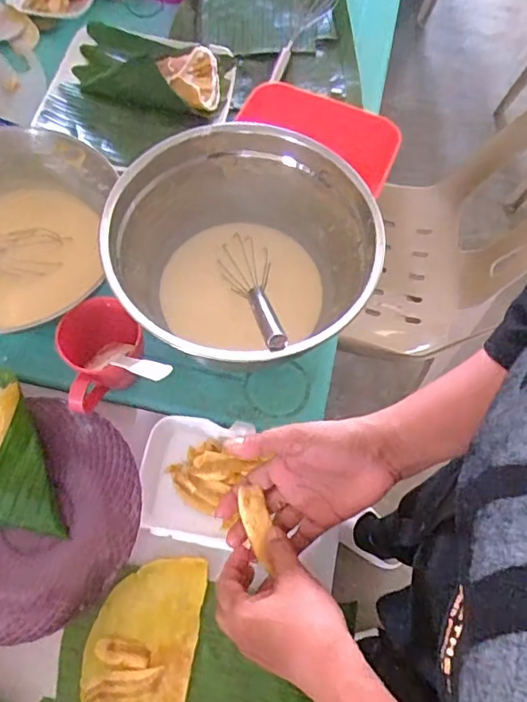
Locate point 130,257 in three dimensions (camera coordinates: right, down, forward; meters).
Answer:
(-0.136, -0.095, 0.532)

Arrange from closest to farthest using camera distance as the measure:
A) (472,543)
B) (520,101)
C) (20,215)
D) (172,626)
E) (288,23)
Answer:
(472,543) → (172,626) → (20,215) → (288,23) → (520,101)

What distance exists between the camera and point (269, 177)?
1.856 ft

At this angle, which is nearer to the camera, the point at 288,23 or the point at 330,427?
the point at 330,427

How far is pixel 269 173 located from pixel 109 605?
0.46m

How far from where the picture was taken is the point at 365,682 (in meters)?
0.32

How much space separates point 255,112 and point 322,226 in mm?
238

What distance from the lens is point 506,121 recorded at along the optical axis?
5.650ft

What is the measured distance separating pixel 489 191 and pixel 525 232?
2.326ft

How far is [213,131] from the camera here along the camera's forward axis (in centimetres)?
51.9

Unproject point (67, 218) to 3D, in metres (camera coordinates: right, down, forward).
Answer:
(-0.222, -0.150, 0.589)

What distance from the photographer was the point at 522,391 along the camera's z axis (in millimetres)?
247

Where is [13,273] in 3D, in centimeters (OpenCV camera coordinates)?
(-27.6, -8.5, 57.5)

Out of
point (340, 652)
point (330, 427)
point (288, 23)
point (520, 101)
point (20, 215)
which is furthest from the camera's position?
point (520, 101)

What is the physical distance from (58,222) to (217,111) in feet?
0.89

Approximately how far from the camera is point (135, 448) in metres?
0.55

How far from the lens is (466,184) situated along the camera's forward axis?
3.367ft

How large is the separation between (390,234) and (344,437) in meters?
0.77

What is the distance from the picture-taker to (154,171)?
51.6cm

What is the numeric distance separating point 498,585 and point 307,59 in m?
0.74

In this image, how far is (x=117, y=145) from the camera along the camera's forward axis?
68.2 centimetres

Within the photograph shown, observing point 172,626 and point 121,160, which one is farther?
point 121,160

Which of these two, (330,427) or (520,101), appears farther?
(520,101)
